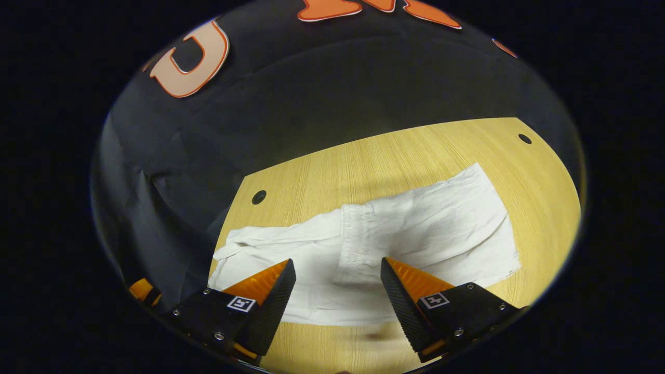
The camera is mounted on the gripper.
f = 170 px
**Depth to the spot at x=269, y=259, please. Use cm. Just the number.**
28.3

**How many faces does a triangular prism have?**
A triangular prism has five faces.

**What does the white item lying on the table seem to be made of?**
Woven fabric

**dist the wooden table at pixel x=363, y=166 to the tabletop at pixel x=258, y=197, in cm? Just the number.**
31.4

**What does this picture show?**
A fisheye view shows a two-fingered gripper over a light wood-look table with a white garment or cloth spread on it, against a dark backdrop with large letters.

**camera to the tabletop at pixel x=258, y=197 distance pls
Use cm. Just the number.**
45.8

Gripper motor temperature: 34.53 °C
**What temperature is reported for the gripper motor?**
The gripper motor temperature is 34.53 °C.

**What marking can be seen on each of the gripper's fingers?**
Each finger has a small square black-and-white marker on it.

